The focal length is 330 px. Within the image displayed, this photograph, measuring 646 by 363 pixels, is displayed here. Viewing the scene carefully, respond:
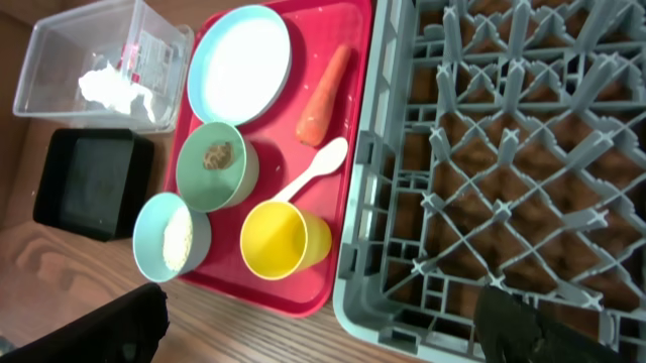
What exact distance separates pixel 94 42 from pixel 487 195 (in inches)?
28.93

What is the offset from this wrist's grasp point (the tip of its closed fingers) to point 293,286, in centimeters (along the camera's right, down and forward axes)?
(-3.1, 9.1, 29.4)

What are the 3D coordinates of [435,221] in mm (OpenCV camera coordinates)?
(114, 40, 323)

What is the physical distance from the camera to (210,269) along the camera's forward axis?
45.0cm

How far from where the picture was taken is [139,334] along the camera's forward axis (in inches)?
3.21

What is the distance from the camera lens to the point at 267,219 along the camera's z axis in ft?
1.136

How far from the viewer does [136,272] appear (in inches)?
20.43

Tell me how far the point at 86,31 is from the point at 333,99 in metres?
0.520

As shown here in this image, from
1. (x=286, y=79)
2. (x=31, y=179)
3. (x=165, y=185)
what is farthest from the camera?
(x=31, y=179)

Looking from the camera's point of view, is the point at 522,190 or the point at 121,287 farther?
the point at 121,287

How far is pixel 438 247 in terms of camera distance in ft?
1.045

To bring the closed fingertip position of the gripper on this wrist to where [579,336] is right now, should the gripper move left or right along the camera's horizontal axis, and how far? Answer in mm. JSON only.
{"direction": "right", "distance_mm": 52}

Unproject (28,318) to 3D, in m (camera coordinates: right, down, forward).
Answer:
(-0.569, 0.269, 0.635)

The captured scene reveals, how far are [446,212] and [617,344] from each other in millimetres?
158

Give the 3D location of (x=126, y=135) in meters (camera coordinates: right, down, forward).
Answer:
(-0.331, -0.077, 0.558)

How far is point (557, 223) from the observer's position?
0.282 metres

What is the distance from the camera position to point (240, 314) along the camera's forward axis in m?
0.418

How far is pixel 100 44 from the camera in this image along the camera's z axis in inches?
25.06

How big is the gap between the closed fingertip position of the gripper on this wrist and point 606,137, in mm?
224

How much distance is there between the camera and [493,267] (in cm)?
29.7

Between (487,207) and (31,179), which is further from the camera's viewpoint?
(31,179)

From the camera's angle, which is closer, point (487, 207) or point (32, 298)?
point (487, 207)

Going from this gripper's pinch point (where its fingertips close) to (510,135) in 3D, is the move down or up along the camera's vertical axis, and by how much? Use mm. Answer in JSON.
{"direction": "up", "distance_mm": 67}

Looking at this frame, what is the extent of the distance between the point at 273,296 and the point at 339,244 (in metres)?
0.111

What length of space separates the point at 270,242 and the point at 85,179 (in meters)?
0.484

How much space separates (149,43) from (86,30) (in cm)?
21.8

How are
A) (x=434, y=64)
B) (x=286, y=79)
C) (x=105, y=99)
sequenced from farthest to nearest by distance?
(x=105, y=99) > (x=286, y=79) > (x=434, y=64)
